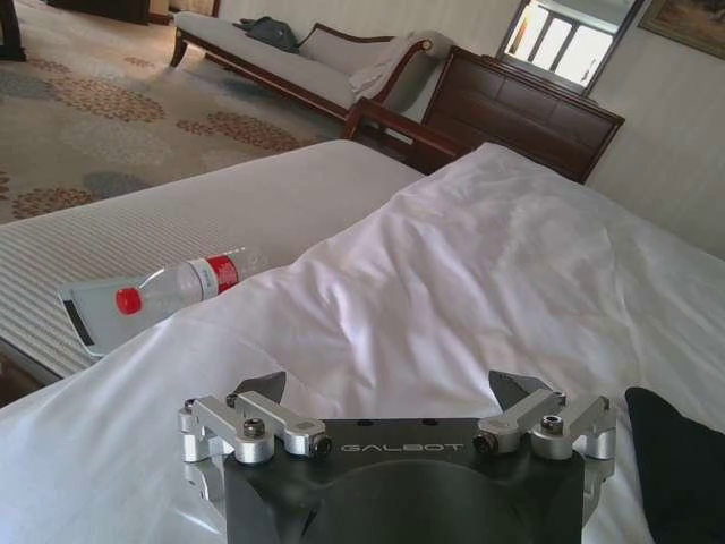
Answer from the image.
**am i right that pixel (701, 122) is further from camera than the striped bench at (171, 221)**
yes

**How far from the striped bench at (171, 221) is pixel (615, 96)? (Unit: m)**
Somewhere around 3.203m.

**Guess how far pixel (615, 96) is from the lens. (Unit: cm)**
I'd say 299.0cm.

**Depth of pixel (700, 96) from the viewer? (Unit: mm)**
The camera is 2837mm from pixel (700, 96).

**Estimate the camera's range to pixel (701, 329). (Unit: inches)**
Depth: 30.1in.

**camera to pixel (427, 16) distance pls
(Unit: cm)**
It's about 319.5cm away.

